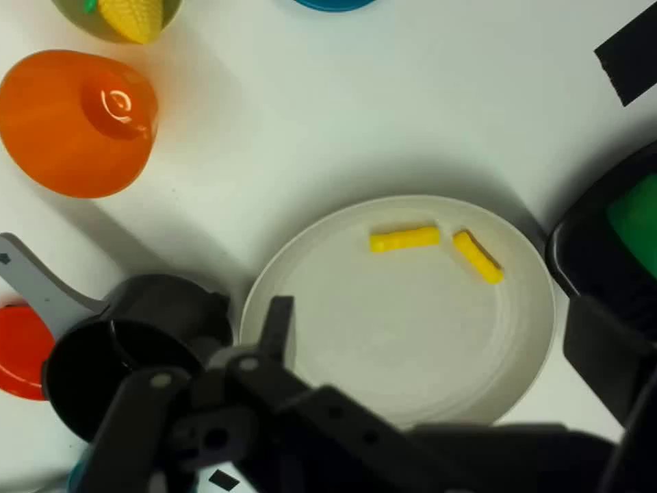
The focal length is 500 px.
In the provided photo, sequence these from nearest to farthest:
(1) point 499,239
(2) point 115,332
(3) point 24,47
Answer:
(3) point 24,47, (1) point 499,239, (2) point 115,332

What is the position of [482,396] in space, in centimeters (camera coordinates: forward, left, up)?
(44.0, -13.5, -13.2)

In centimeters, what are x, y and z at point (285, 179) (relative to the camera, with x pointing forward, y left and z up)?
(36.8, 3.2, 4.9)

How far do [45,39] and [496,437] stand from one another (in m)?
0.353

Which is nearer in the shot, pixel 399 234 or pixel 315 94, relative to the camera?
pixel 315 94

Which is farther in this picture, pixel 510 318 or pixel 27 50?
pixel 510 318

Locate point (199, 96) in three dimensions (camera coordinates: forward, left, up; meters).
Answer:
(0.341, 0.087, 0.101)

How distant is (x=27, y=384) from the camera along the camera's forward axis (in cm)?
41.6

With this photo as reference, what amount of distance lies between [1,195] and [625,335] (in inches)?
15.51

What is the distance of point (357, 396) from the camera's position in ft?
1.478

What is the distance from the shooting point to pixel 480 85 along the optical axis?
34.8 centimetres

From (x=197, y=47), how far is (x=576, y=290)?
33.1 cm

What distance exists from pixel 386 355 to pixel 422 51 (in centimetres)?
24.4

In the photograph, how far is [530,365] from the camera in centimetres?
41.7

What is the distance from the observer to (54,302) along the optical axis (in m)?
0.323

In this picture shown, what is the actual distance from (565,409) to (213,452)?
0.468 m

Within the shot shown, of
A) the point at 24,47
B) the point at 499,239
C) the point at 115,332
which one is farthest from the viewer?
the point at 115,332

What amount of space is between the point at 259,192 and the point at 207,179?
0.127 feet

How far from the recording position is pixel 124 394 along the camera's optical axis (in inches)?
4.10

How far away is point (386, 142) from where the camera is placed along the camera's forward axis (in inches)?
14.22

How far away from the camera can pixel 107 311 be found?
334 mm

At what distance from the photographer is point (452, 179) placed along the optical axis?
1.233 feet

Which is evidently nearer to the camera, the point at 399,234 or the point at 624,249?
the point at 399,234
